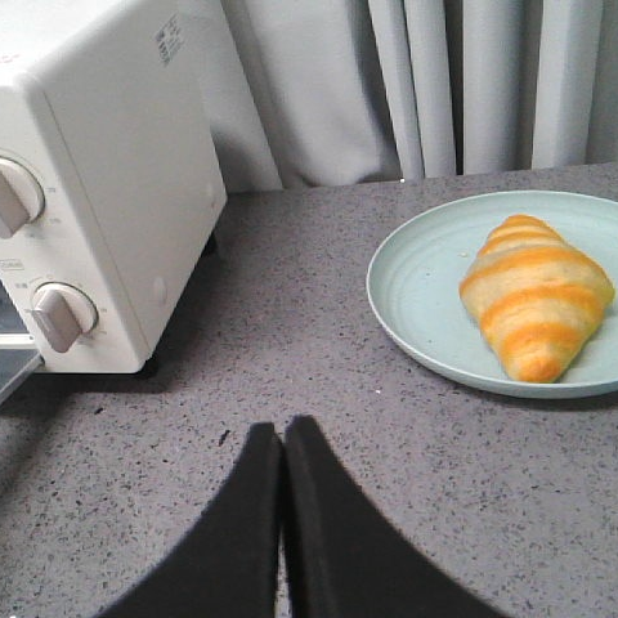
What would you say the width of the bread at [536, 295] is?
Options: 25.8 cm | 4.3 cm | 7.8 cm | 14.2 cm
7.8 cm
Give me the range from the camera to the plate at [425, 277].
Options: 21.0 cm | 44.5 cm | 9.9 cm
44.5 cm
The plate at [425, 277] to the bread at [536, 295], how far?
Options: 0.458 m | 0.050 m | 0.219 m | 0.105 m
0.105 m
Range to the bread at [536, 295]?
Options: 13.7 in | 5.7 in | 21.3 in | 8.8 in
13.7 in
